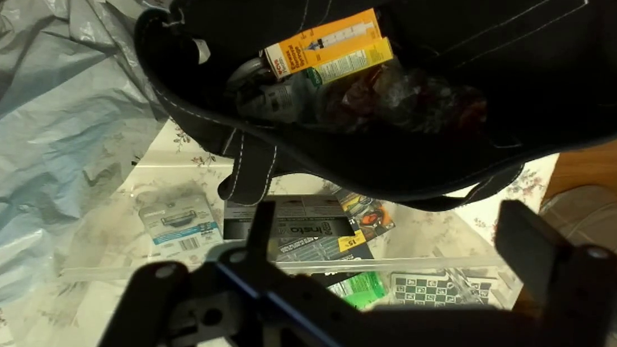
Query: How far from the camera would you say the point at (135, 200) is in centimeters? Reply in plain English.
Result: Close to 64.7 cm.
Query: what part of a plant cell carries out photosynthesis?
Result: the chloroplast
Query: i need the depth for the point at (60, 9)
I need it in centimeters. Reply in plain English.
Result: 46.1 cm.
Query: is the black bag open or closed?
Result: open
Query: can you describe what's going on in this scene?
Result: a black bag with light stitching lies open with a few small packages inside, including an orange and yellow one. below it there are more packaged items and clear plastic on a pale floral surface, with a crumpled plastic bag off to the left. dark gripper parts show at the bottom of the view.
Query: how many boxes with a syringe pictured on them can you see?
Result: just one
